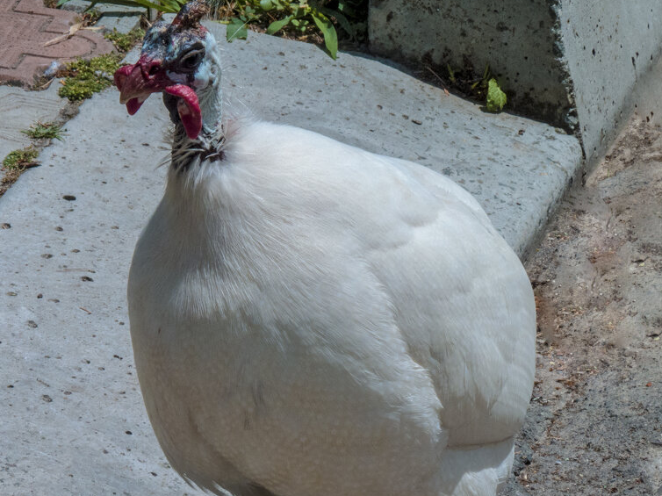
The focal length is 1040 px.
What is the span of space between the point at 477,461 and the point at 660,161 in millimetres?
3023

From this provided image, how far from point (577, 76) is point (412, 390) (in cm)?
305

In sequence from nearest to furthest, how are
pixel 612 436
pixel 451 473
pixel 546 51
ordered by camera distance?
pixel 451 473 → pixel 612 436 → pixel 546 51

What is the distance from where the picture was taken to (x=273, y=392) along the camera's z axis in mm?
2382

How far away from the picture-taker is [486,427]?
287 centimetres

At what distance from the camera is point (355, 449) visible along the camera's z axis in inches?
98.9

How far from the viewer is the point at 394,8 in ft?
17.5

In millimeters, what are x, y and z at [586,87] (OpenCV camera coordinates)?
(1273, -801, 5258)

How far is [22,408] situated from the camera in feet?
10.8

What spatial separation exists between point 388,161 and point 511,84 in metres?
2.56

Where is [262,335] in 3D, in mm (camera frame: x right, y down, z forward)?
(-153, 197, 2324)

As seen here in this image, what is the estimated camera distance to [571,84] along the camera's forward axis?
16.7 ft

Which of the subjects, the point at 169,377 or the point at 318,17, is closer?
the point at 169,377

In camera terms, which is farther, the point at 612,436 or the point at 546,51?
the point at 546,51

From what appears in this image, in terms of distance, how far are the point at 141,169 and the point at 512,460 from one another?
2.15m

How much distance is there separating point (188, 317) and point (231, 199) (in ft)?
0.94

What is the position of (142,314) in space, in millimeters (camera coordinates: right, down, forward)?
(-453, 161, 2488)

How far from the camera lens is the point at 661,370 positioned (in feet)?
13.6

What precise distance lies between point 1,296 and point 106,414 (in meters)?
0.65

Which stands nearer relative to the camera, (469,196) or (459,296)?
(459,296)

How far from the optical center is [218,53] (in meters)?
2.41

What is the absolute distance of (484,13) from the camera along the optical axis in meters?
5.15

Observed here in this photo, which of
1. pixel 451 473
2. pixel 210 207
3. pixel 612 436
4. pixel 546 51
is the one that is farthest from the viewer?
pixel 546 51
